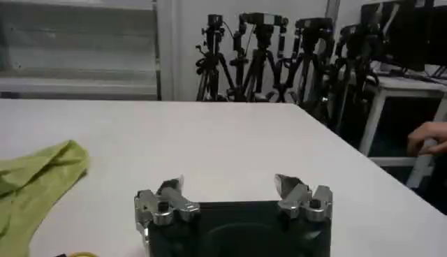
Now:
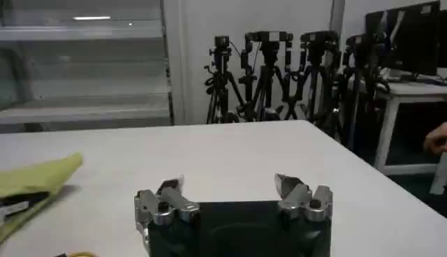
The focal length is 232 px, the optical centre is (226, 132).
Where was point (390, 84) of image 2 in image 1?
[379, 77]
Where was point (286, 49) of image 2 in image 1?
[280, 34]
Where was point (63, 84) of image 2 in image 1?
[45, 54]
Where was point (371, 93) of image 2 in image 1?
[360, 85]
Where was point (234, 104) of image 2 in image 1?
[224, 87]
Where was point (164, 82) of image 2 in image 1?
[152, 59]
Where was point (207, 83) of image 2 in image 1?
[197, 64]
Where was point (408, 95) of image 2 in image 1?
[395, 89]
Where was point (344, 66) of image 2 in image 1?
[336, 56]
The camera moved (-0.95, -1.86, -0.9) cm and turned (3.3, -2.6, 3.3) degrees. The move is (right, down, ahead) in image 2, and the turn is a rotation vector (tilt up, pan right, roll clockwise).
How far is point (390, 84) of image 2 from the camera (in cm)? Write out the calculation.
In image 1: (379, 77)
Lens distortion: small
With the camera's turn undone = (379, 77) rotated by (-3.3, 2.6, -3.3) degrees = (389, 80)
Shift in y = 80 - 84 = -4 px, too small to triangulate
Estimated depth ≈ 135.7 cm
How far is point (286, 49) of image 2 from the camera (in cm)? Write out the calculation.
In image 1: (280, 34)
Lens distortion: small
With the camera's turn undone = (280, 34) rotated by (-3.3, 2.6, -3.3) degrees = (285, 45)
Shift in y = 45 - 49 = -4 px, too small to triangulate
Estimated depth ≈ 131.4 cm
